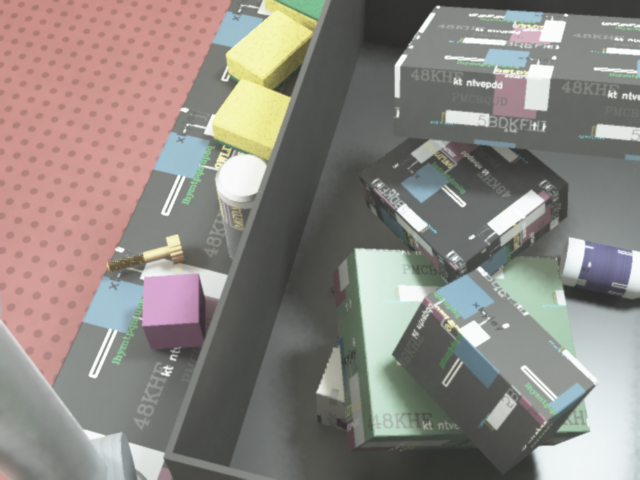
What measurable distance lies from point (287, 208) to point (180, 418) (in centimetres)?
26.9

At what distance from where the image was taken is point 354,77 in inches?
42.49

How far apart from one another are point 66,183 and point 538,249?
3.858 feet

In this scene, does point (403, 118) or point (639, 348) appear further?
point (639, 348)

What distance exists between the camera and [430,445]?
767 mm

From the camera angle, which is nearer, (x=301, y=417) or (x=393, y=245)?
(x=301, y=417)

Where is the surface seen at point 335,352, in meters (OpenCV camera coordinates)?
(0.014, 0.099, 0.822)

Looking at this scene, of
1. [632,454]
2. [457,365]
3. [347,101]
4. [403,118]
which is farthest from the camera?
[347,101]

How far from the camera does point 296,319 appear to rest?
3.018ft

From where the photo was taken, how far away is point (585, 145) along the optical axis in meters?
0.714

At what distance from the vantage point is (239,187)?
843mm

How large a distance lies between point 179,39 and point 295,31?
1.058m

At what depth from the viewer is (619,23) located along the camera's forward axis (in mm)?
803

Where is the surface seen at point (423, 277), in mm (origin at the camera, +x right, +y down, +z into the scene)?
(86, 31, 778)

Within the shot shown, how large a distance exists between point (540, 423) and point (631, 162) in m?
0.471

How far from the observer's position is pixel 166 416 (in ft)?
2.864

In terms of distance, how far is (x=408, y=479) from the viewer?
0.837 meters
